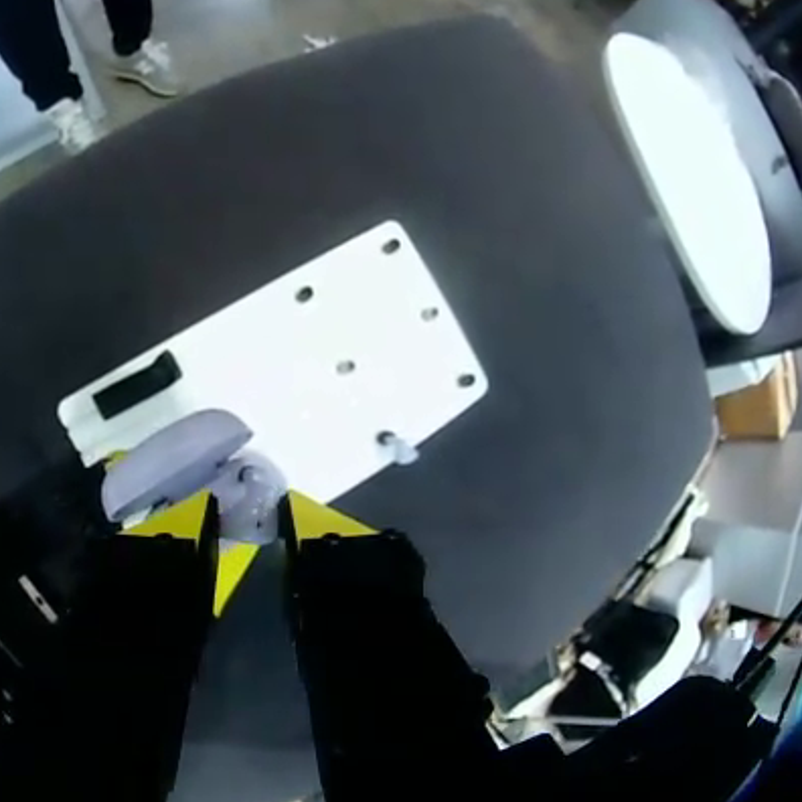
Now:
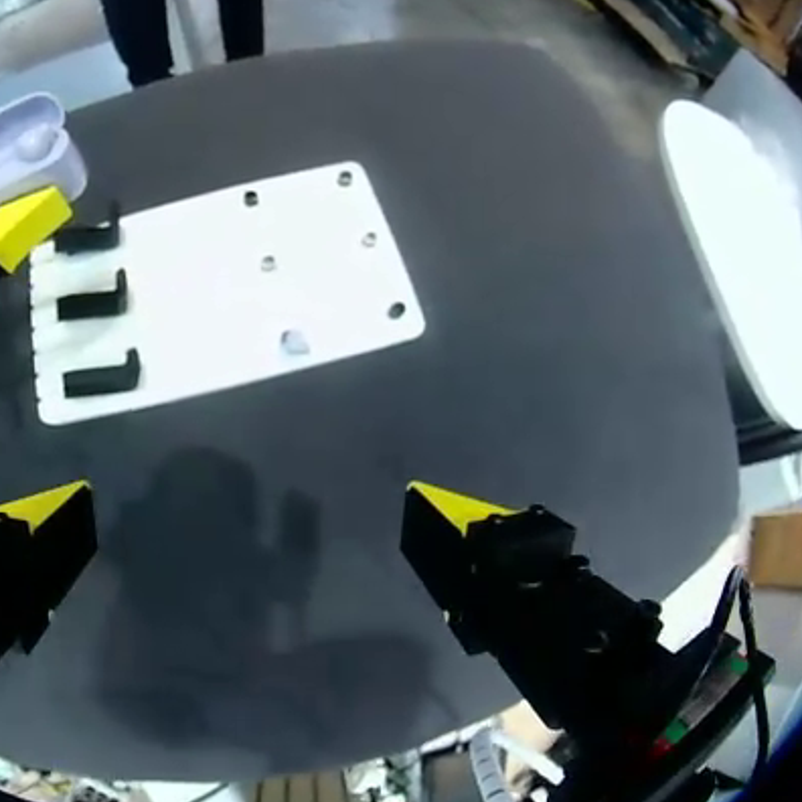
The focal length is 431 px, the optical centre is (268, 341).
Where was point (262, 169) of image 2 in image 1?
[299, 250]
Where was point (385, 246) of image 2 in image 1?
[444, 315]
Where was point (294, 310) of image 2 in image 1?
[380, 408]
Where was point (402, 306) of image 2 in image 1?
[471, 377]
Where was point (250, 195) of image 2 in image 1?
[303, 291]
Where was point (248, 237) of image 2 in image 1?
[313, 340]
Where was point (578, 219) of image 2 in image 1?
[581, 228]
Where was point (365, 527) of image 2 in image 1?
[468, 557]
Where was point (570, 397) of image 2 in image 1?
[592, 401]
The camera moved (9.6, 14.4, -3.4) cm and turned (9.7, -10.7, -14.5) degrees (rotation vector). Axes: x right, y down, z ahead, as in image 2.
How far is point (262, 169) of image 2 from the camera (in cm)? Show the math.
Same point in image 1: (299, 250)
Lens distortion: too large to triangulate
Depth by eye: about 34.7 cm
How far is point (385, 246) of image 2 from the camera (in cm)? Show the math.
Same point in image 1: (444, 315)
Lens distortion: too large to triangulate
Depth by eye: about 31.3 cm
